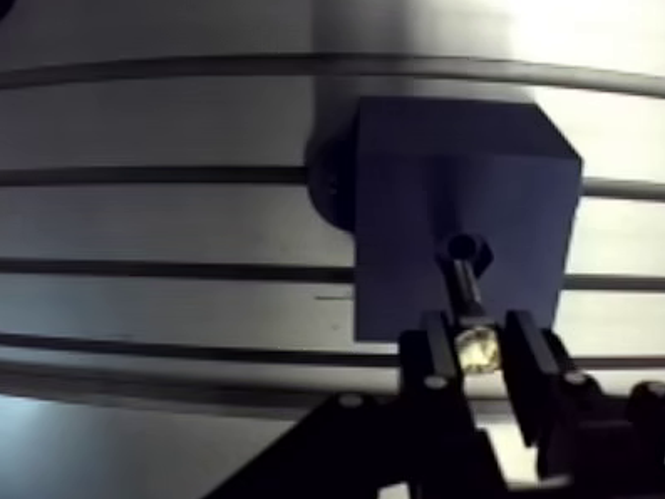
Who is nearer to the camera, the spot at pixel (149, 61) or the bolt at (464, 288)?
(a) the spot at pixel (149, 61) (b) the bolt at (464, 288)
b

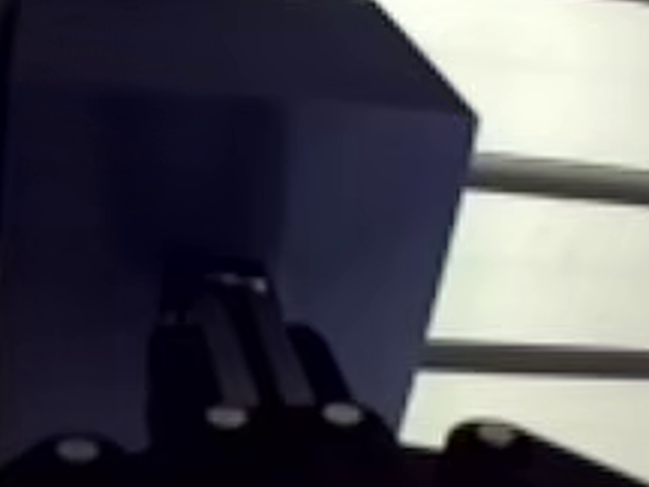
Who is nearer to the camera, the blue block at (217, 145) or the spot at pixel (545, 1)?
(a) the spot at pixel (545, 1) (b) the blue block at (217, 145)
b

